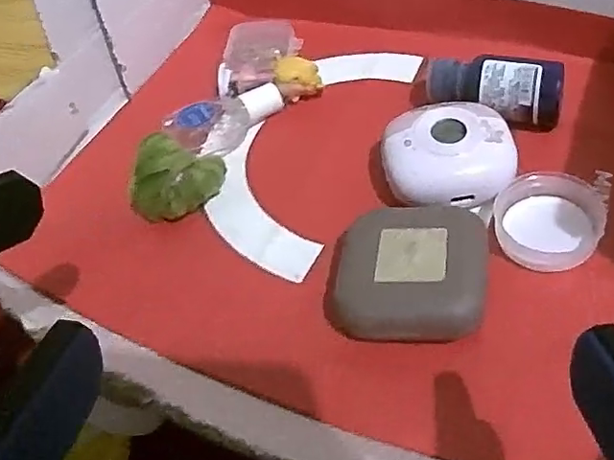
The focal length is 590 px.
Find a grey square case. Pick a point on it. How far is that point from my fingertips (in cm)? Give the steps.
Where the fingertips would meet: pixel (336, 325), depth ~ 12.9 cm
Grey square case: pixel (406, 273), depth ~ 18.0 cm
Forward = object depth - fingertip depth = 18.0 - 12.9 = 5.1 cm
Right of the fingertips ~ 2.2 cm
Down from the fingertips ~ -0.2 cm
Distance = sqrt(forward**2 + right**2 + down**2) = sqrt(5.1**2 + 2.2**2 + (-0.2)**2) = 5.6 cm
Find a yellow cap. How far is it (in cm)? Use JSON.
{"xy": [93, 457], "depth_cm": 15.8}
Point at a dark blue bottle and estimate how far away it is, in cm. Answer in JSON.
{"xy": [494, 86], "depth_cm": 23.4}
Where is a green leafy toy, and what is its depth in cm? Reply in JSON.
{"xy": [173, 177], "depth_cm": 22.1}
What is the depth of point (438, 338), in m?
0.175
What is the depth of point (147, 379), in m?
0.152
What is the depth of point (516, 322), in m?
0.180
